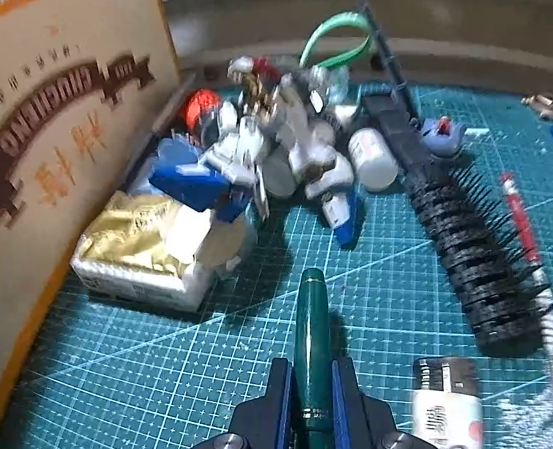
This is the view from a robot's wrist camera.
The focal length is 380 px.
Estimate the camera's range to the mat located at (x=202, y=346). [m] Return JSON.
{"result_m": 0.149}
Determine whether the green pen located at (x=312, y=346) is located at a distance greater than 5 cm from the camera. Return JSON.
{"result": true}
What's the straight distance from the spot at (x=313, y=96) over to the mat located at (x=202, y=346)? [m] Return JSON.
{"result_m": 0.143}
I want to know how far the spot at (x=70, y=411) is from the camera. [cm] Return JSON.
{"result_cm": 13.4}
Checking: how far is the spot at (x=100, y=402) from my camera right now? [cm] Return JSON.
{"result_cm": 13.6}
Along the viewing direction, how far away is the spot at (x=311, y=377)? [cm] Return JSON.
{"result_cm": 11.0}
